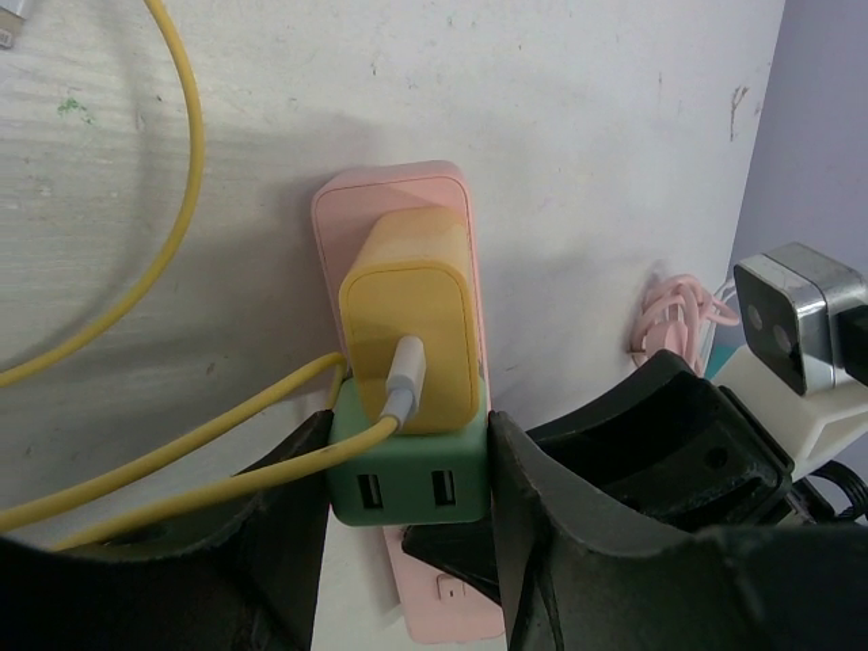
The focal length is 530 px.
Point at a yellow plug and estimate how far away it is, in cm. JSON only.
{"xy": [408, 285], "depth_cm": 10.6}
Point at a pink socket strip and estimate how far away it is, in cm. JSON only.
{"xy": [444, 610], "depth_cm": 21.3}
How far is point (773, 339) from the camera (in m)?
0.185
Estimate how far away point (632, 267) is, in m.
0.360
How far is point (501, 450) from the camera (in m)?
0.114
